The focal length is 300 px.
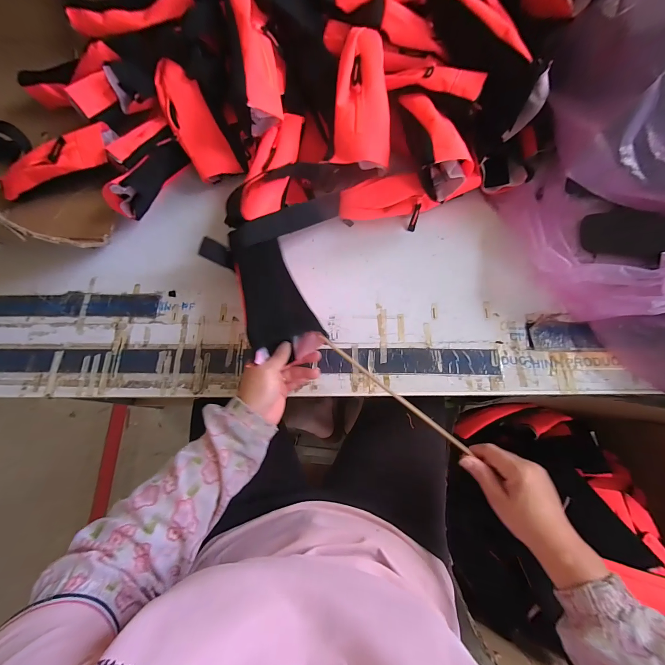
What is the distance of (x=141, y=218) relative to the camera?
1.733 ft

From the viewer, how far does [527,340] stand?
462 millimetres

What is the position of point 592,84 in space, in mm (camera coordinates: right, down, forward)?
(374, -357, 435)

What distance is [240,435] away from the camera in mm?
346

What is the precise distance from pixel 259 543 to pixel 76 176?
68.3 cm

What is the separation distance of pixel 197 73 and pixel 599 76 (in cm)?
61.5

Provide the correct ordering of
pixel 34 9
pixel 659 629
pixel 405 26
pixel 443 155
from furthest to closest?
pixel 34 9 → pixel 405 26 → pixel 443 155 → pixel 659 629

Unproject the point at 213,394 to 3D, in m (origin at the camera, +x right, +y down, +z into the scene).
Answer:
(-0.182, 0.094, 0.463)

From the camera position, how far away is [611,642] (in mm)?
260

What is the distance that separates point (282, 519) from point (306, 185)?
0.535 metres

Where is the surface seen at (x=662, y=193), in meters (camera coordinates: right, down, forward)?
(0.451, -0.190, 0.413)

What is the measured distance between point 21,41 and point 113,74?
0.435 meters

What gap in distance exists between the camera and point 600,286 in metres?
0.430

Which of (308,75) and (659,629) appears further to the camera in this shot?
(308,75)

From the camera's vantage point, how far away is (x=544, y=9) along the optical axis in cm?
47.5

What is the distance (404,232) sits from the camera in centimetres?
52.7

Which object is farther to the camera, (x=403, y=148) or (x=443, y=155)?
(x=403, y=148)

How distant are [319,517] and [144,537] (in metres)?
0.186

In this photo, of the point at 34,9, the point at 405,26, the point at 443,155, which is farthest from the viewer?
the point at 34,9

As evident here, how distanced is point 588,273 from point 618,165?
5.86 inches

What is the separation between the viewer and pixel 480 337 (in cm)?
47.0

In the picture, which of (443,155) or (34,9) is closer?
(443,155)

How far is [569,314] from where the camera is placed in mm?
470
